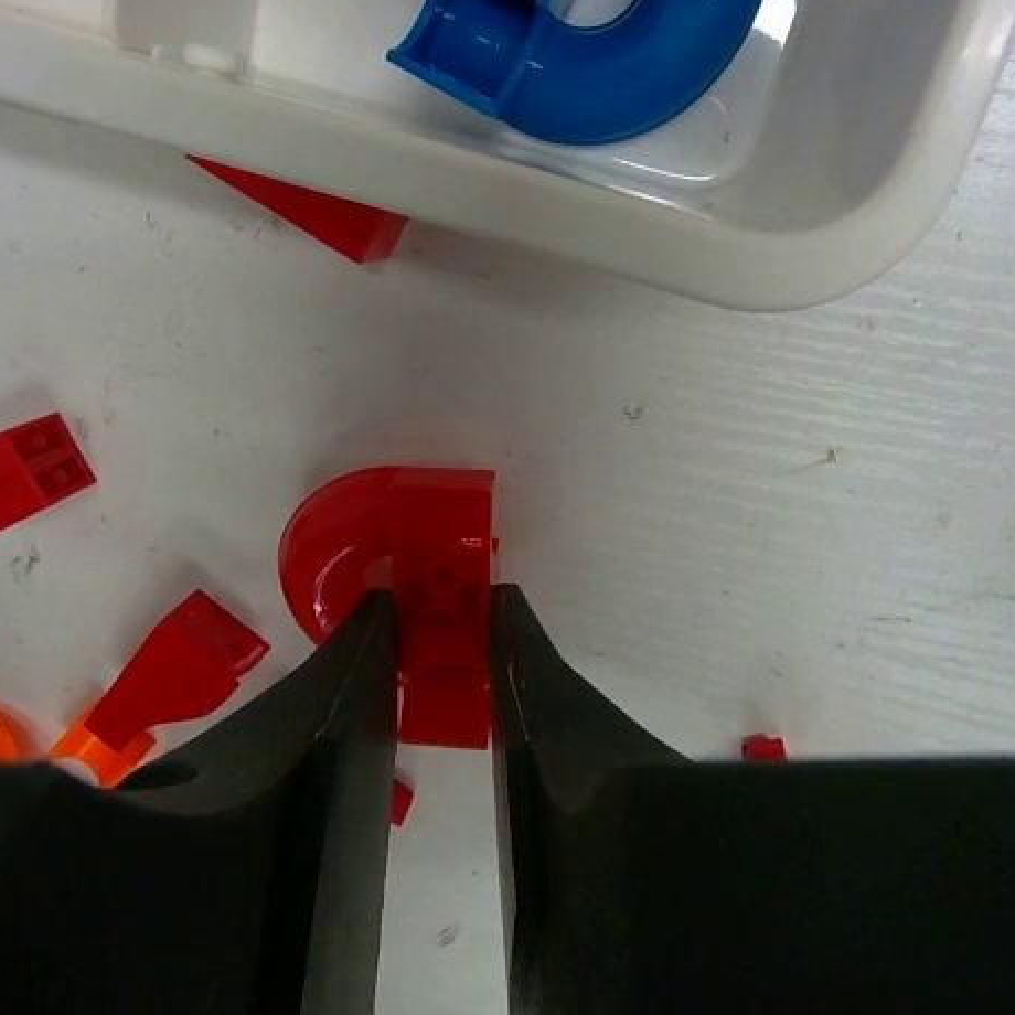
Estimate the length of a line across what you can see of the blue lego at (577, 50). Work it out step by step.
True size ~ 4.6 cm
Opposite edges: (393, 50), (738, 50)
Size in the image = 738 - 393 = 345 px
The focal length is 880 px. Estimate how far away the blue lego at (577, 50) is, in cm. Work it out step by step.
Depth = focal length * true size / size in the image = 880 * 4.6 / 345 = 11.7 cm
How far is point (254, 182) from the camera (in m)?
0.13
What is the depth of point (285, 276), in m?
0.15
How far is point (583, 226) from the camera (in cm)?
8.1
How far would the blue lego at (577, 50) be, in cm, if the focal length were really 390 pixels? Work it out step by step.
Depth = focal length * true size / size in the image = 390 * 4.6 / 345 = 5.2 cm
